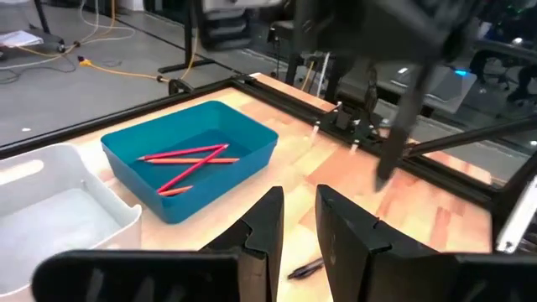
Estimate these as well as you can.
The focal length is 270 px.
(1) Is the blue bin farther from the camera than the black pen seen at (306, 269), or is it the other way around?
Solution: The blue bin is the more distant one.
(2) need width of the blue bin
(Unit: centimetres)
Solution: About 27.6 cm.
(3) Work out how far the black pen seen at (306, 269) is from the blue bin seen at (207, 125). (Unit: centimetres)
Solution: Straight line: 37.4 cm.
